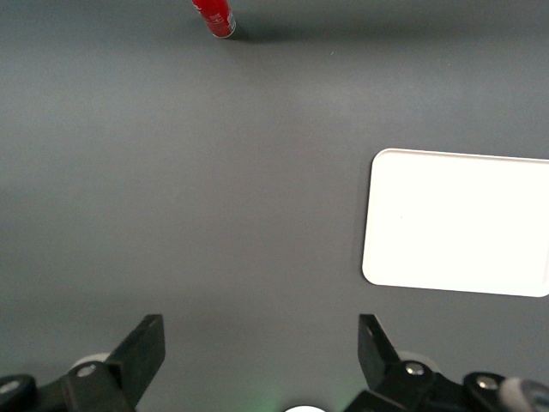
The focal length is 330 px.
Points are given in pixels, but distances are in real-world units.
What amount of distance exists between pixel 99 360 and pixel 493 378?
11.6 centimetres

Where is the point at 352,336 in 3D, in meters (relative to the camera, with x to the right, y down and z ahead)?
(0.148, 0.259, 0.654)

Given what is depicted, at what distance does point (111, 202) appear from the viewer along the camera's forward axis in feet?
2.128

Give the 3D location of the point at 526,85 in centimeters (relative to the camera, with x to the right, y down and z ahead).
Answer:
(46.2, -22.6, 61.0)

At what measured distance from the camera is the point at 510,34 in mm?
605

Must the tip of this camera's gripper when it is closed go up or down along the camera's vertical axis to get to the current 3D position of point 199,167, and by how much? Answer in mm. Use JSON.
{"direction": "up", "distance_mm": 128}

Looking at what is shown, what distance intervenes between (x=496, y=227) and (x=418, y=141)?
0.737ft

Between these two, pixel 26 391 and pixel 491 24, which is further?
pixel 491 24

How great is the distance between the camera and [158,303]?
2.169ft

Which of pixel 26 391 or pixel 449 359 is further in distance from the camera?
pixel 449 359

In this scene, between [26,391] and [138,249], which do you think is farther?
[138,249]

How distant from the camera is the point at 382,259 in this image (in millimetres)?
638

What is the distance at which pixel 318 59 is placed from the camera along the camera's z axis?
617 millimetres

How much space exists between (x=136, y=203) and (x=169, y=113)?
187 millimetres

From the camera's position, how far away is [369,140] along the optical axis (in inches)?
24.62

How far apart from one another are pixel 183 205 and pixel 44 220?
0.284 metres

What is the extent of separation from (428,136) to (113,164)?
608mm

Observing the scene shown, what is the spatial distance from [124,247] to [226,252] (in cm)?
20.5

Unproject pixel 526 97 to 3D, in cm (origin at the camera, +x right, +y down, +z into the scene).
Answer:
(46.3, -20.4, 61.2)

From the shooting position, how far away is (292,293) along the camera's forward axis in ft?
2.136

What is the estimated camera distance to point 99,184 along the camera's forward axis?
64.7 cm

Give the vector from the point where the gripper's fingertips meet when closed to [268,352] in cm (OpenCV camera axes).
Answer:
(-1.1, 24.0, 50.7)

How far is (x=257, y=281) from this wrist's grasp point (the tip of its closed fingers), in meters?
0.507

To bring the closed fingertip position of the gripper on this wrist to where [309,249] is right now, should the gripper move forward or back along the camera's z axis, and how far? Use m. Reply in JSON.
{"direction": "forward", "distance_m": 0.489}

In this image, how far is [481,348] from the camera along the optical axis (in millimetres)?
647
